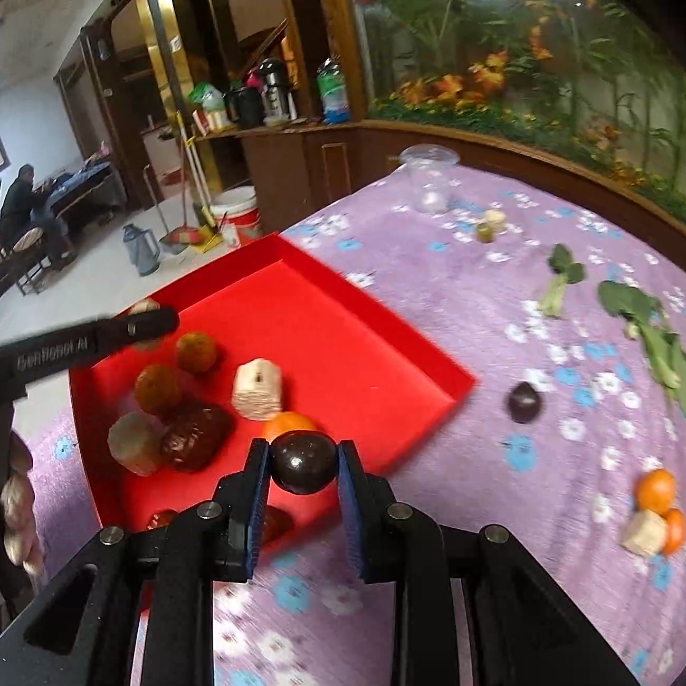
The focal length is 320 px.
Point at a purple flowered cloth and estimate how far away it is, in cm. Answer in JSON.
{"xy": [462, 326], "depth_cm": 24.7}
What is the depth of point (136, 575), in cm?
6.1
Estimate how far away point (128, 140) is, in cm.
248.0
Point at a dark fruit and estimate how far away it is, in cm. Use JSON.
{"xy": [301, 462], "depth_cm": 10.6}
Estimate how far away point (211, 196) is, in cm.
189.5
